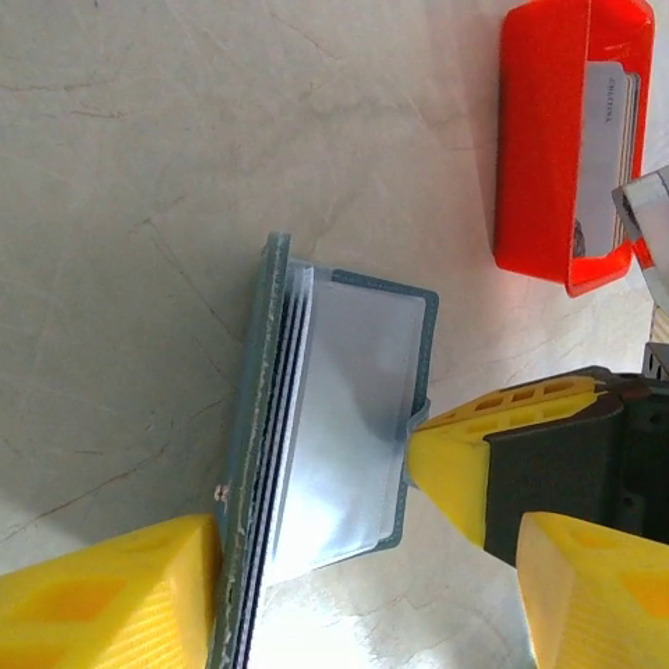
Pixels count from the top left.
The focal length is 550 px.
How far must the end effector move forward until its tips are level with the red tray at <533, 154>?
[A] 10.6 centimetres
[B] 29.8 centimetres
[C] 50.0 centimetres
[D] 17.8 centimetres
D

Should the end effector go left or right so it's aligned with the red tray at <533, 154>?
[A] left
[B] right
B

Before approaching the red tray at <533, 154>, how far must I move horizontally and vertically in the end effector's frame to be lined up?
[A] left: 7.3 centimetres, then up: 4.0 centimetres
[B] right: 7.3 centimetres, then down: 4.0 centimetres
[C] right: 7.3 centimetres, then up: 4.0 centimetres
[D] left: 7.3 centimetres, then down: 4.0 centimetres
C

